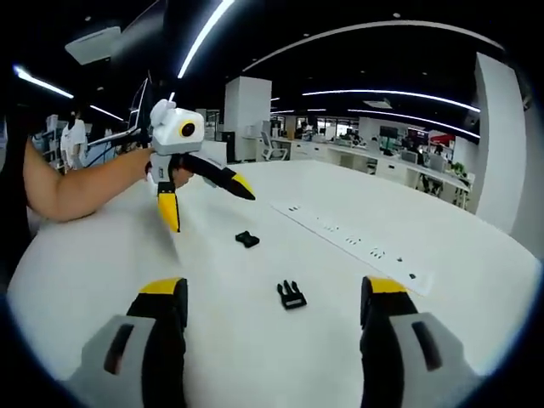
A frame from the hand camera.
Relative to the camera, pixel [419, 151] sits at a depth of 272 centimeters.
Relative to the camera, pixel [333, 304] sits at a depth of 14 centimeters.
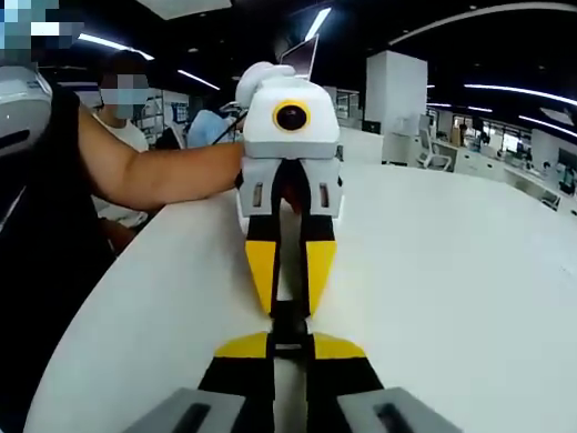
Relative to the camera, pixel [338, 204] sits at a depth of 18 centimeters.
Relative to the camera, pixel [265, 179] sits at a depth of 19 centimeters.
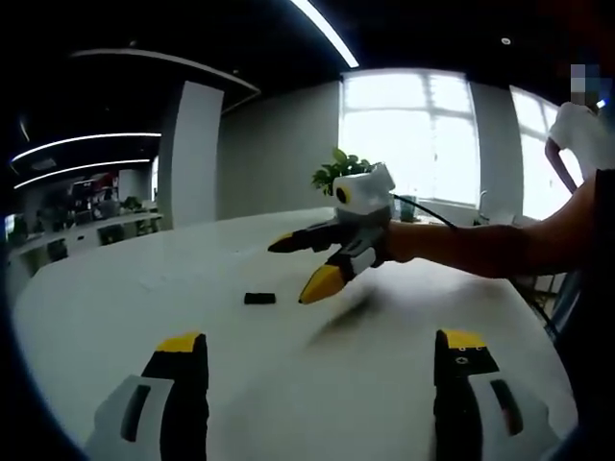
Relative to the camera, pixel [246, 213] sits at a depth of 308 centimeters.
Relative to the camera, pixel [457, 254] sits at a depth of 26 centimeters.
